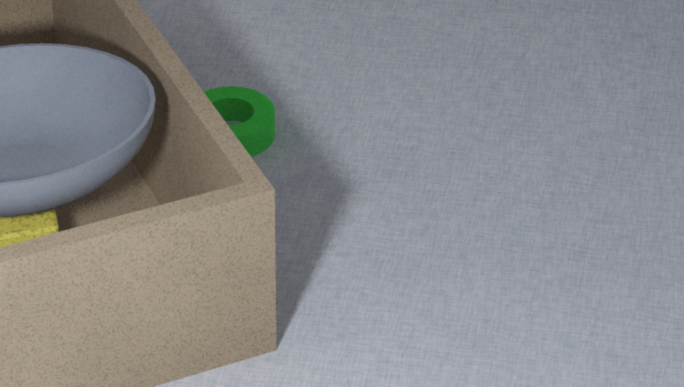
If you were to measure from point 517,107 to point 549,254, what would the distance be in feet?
0.535

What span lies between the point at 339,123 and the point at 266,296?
9.68 inches

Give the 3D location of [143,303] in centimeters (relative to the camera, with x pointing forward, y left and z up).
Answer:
(121.1, 11.2, -6.2)

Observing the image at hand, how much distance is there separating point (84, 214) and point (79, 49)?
0.114 metres

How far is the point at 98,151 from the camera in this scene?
4.255 ft

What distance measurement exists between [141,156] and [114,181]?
0.99 inches

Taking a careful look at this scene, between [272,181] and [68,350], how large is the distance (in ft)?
0.824

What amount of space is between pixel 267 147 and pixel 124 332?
260 mm

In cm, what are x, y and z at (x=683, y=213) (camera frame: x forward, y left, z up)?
(138.9, -22.1, -1.3)

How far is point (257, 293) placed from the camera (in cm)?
124.4

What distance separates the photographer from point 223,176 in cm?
124.4

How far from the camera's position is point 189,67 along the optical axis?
59.82 inches

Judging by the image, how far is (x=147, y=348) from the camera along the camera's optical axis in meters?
1.231

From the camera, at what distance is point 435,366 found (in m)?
1.267

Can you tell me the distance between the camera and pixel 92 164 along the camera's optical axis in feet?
3.957

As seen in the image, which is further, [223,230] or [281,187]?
[281,187]

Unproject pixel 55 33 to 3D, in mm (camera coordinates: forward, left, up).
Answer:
(1529, 205, 114)

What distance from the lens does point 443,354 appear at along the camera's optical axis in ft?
4.186

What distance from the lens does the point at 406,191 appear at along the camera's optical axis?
1.405m

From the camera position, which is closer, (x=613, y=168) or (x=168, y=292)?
(x=168, y=292)

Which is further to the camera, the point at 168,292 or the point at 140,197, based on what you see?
the point at 140,197
